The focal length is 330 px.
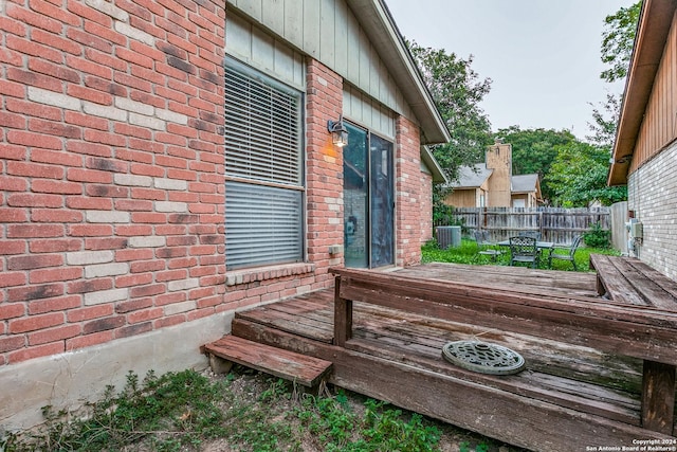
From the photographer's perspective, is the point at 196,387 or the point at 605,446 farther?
the point at 196,387

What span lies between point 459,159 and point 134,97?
12622 millimetres

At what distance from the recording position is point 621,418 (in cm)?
152

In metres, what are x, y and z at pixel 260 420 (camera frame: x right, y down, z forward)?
(-0.50, 1.24, 2.08)

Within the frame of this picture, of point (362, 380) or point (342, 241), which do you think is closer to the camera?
point (362, 380)

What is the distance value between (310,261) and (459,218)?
13.0 meters

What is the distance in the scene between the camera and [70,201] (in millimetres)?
1965

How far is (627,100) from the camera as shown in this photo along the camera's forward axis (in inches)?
218

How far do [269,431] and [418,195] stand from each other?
5004 mm

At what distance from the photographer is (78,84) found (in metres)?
2.01

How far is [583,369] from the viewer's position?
2.01m

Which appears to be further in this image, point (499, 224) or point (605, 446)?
point (499, 224)

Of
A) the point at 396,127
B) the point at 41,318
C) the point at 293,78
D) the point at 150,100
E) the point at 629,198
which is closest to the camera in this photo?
the point at 41,318

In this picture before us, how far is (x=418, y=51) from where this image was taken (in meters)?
13.5

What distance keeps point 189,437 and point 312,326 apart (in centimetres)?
110

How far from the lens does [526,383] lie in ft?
5.96

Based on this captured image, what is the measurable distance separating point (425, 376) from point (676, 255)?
4030 millimetres

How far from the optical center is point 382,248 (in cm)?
531

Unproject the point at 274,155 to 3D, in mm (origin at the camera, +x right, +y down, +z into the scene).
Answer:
(-681, -754, 3465)

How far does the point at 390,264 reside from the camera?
5.55 m

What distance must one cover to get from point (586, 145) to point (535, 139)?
67.8ft

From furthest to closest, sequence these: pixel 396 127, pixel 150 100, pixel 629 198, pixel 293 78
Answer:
pixel 629 198 > pixel 396 127 > pixel 293 78 > pixel 150 100

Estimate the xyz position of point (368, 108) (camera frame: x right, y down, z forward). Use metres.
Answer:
(0.46, -1.79, 4.98)
